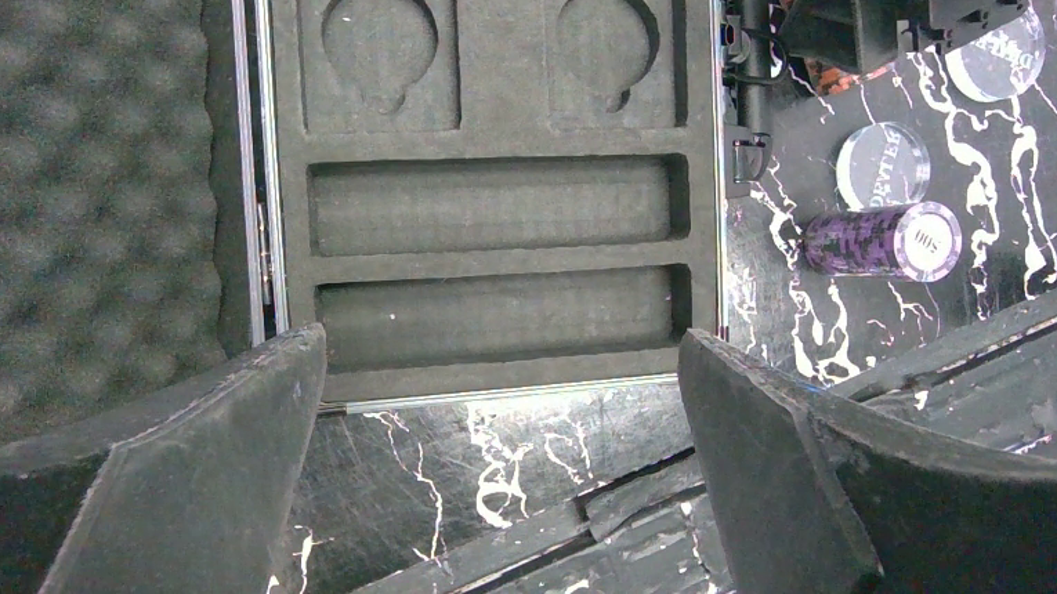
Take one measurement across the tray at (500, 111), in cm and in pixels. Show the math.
Actual size ≈ 19.8 cm
Edges: (278, 170), (714, 147)
Size in pixels = √((714 - 278)² + (170 - 147)²) = 437 px
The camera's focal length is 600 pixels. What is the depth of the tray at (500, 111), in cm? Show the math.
Depth = focal length × actual size / size in pixels = 600 × 19.8 / 437 = 27.2 cm
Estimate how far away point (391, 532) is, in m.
0.319
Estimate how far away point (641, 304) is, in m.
0.304
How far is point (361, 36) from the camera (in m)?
0.274
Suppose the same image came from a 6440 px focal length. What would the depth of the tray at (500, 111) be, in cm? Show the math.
Depth = focal length × actual size / size in pixels = 6440 × 19.8 / 437 = 291.8 cm
